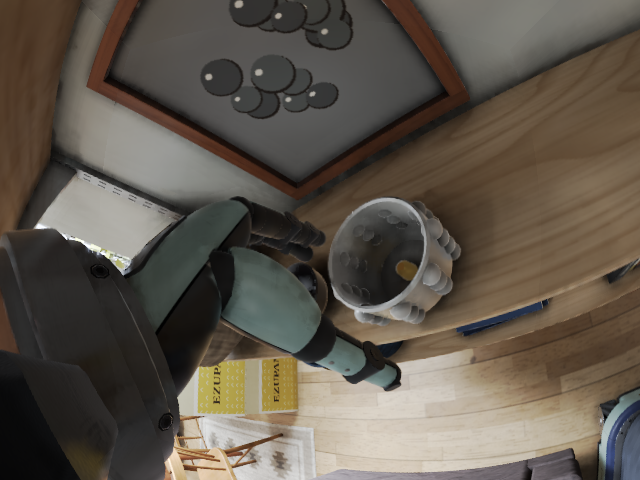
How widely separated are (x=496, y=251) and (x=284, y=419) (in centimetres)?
165.4

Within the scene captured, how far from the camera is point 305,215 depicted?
0.450 m

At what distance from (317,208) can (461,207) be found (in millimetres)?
226

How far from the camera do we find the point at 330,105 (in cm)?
30.7

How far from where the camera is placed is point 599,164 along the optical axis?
16.4 cm

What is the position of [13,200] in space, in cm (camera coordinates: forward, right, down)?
(20.6, -39.9, -5.1)

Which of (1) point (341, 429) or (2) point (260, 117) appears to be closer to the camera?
(2) point (260, 117)

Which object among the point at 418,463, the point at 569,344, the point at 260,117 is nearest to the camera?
the point at 260,117

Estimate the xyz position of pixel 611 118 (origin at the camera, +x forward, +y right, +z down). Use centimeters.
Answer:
(15.5, 29.8, -12.4)

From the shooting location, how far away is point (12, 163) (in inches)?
6.75

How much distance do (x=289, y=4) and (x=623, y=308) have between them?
1.220 m

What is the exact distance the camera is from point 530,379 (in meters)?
0.719

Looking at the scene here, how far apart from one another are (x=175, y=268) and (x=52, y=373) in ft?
0.170

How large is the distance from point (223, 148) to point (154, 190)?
188mm

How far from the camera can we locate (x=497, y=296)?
212mm

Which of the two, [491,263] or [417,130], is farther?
[417,130]

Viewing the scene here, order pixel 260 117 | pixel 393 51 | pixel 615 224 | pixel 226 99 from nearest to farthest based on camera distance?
pixel 615 224
pixel 393 51
pixel 226 99
pixel 260 117

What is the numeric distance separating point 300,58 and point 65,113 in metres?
0.345

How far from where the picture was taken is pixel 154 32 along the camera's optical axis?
19.8 centimetres

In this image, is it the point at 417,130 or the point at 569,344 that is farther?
the point at 569,344

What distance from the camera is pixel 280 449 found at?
1.359 metres

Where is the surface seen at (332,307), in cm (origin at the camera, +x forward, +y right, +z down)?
(34.5, 1.6, 8.4)

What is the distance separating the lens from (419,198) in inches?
12.15
